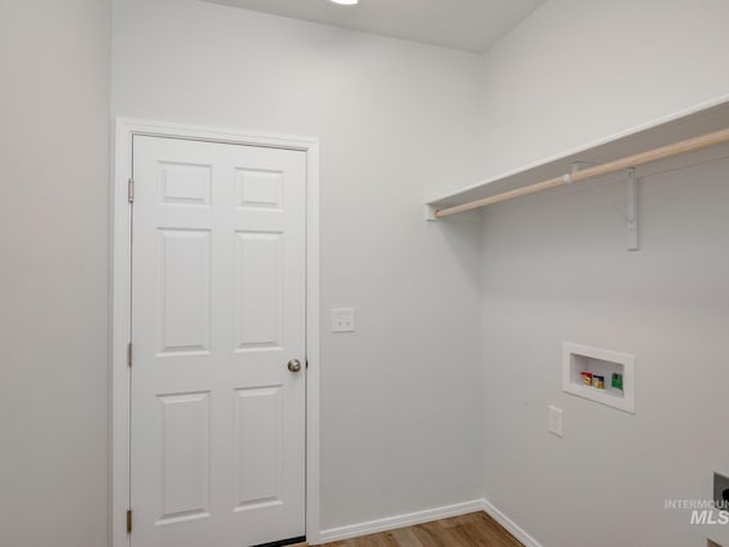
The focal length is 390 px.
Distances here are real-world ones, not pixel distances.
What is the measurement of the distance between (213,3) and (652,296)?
2.29 m

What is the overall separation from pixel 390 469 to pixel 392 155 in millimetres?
1744

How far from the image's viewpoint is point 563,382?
1819 mm

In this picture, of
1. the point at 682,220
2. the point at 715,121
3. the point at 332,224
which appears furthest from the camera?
the point at 332,224

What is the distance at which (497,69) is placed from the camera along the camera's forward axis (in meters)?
2.27

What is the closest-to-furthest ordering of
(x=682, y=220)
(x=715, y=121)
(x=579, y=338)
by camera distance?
(x=715, y=121), (x=682, y=220), (x=579, y=338)

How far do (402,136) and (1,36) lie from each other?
5.62 feet

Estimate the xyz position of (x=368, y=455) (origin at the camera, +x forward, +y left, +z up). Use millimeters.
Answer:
(2104, -18, -987)

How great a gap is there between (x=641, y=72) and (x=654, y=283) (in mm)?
794

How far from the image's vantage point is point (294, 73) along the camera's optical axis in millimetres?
1987

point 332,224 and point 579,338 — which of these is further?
point 332,224

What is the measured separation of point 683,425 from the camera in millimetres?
1357

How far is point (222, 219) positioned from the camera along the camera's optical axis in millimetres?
1854

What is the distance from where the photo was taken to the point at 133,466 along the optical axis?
1.73 m

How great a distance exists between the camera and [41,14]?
1065 mm

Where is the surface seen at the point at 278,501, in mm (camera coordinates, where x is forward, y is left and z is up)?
(1943, 437, -1152)

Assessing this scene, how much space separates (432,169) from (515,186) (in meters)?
0.58

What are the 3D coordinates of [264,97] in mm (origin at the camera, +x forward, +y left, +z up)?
(1937, 507, 887)

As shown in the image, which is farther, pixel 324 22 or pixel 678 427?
pixel 324 22

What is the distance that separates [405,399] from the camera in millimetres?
2185

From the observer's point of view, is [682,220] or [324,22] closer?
[682,220]

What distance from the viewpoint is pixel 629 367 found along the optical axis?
1.52m

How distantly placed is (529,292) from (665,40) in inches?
44.3
